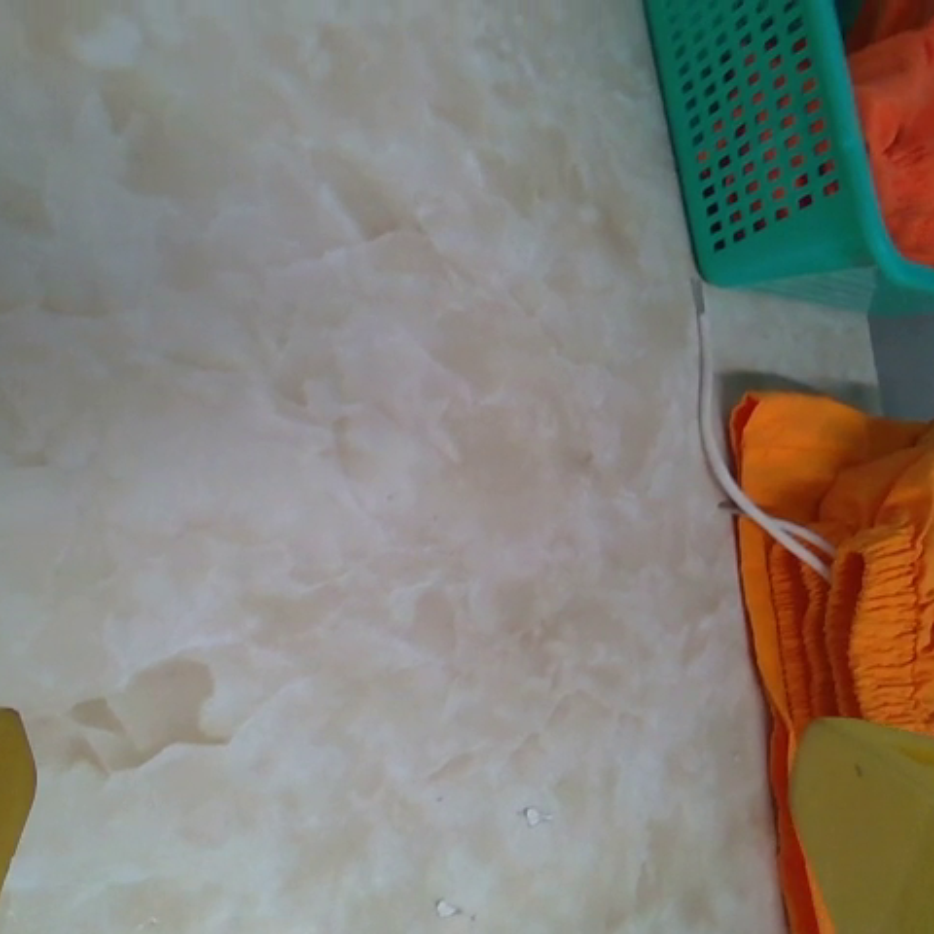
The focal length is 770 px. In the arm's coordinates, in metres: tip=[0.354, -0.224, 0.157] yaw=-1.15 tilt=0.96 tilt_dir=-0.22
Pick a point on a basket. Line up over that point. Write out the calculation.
Basket: at (783, 218)
Where the gripper would land: (59, 709)
Offset right in the picture ≈ 0.301 m
Offset up in the picture ≈ 0.235 m
Picture right, in the arm's axes = (cos(yaw), sin(yaw)) = (cos(-1.15), sin(-1.15)) = (0.408, -0.913)
Picture up, in the arm's axes = (-sin(yaw), cos(yaw)) = (0.913, 0.408)
Move = offset right × picture right + offset up × picture up = 0.301 × (0.408, -0.913) + 0.235 × (0.913, 0.408) = (0.337, -0.179) m
New position = tip + move = (0.354, -0.224) + (0.337, -0.179) = (0.691, -0.403) m
Distance to move = √(0.337² + (-0.179)²) = 0.382 m
Already lined up (within 0.02 m)? 0.382 ≥ 0.02, so no
